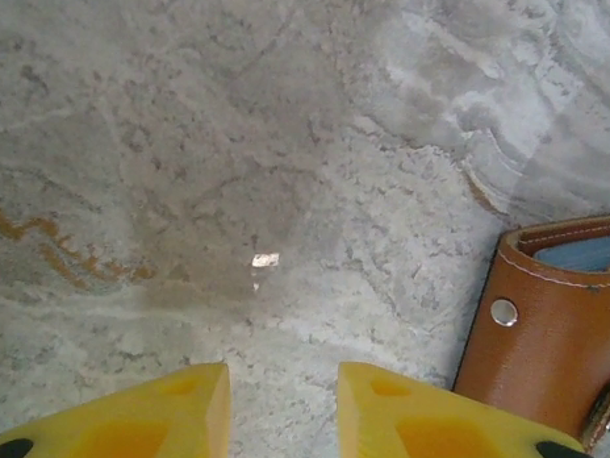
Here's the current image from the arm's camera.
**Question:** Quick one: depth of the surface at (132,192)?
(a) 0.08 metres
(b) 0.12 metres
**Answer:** a

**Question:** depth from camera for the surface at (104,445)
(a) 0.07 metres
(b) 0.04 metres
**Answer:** a

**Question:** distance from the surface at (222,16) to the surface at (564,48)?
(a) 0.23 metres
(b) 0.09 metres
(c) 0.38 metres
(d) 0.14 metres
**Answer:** b

